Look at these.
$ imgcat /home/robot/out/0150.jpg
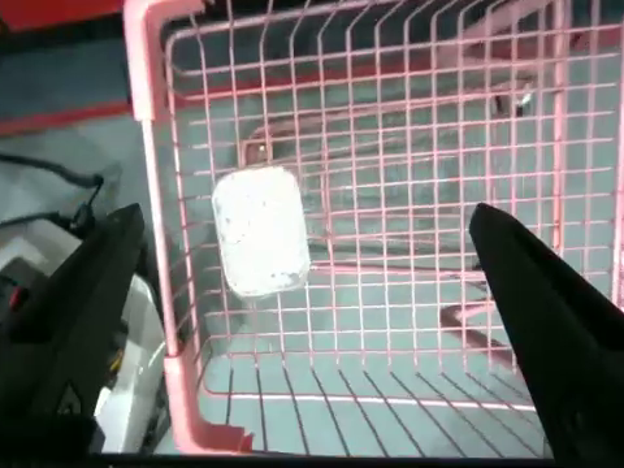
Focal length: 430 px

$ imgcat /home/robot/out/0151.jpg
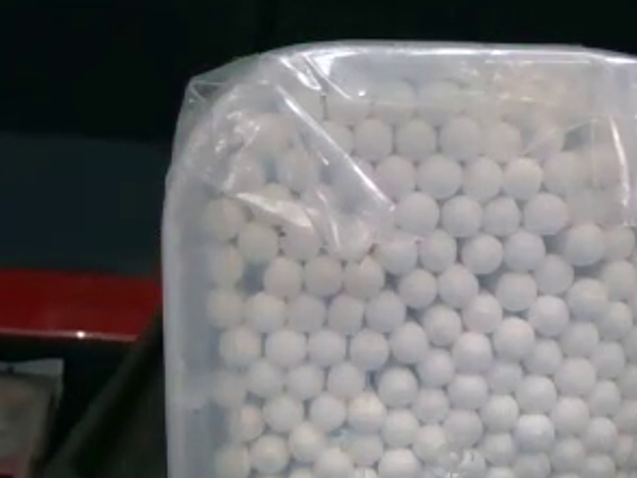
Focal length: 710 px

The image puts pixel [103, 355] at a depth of 862mm.
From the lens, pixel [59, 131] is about 537mm away.
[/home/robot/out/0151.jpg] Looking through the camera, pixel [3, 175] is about 483mm away.
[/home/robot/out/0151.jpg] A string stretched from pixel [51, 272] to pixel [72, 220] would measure 49mm.
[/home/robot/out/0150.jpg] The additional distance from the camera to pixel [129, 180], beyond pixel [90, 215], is 164mm.
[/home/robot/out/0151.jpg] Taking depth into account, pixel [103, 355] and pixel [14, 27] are 412mm apart.
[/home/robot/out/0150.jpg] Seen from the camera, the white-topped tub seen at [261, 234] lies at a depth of 314mm.
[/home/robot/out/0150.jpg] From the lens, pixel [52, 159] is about 994mm away.
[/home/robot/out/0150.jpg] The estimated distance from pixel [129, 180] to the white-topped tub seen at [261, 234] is 820mm.
